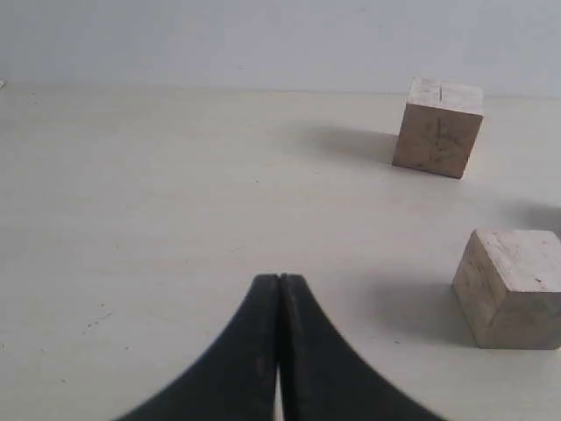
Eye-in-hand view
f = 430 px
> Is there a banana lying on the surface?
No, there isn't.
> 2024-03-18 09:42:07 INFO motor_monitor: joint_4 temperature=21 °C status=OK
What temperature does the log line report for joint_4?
21 °C
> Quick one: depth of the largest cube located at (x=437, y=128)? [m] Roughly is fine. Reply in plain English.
0.45 m or so.
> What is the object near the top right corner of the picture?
It is a plain, light brown block.
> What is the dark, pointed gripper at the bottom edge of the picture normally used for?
It is used for grasping and picking up objects.
